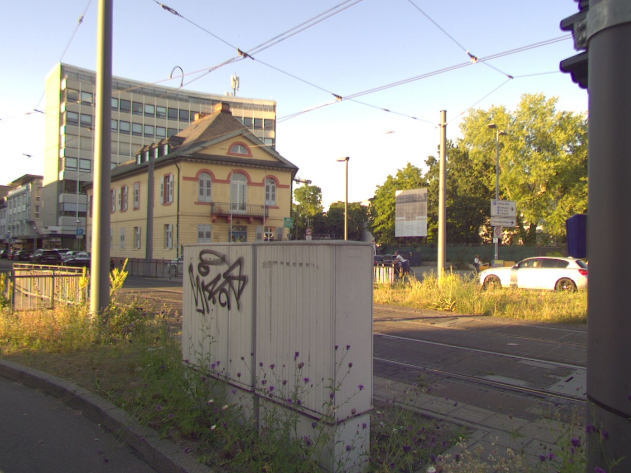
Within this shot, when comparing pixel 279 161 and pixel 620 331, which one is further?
pixel 279 161

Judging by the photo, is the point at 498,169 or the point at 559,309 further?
the point at 498,169

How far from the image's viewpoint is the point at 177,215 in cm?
3732

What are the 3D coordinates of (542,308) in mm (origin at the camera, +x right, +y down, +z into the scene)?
(5918, 1820, 11466)

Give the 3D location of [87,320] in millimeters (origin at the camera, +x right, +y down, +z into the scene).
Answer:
(-4022, 1443, 8211)

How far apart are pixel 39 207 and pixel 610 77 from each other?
94.5 meters

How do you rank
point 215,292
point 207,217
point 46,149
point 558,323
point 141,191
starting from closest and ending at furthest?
1. point 558,323
2. point 215,292
3. point 207,217
4. point 141,191
5. point 46,149

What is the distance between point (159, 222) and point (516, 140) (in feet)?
136

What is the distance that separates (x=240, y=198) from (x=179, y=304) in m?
32.6

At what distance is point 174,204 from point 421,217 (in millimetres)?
31767

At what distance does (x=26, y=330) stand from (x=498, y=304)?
9.62 m

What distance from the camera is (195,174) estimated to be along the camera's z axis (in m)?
37.6

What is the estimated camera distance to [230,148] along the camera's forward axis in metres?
38.8

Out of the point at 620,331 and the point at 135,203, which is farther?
the point at 135,203

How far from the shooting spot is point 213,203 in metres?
38.1

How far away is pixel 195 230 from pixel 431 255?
95.6ft

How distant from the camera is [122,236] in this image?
1832 inches

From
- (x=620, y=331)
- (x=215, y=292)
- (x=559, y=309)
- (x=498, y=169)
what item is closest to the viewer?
(x=620, y=331)

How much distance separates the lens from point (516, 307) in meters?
10.8

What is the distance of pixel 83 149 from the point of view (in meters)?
68.0

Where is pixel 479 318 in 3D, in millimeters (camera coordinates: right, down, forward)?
(3731, 1817, 10088)

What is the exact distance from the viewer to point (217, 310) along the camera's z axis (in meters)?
11.2

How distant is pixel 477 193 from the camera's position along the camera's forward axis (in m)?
60.9
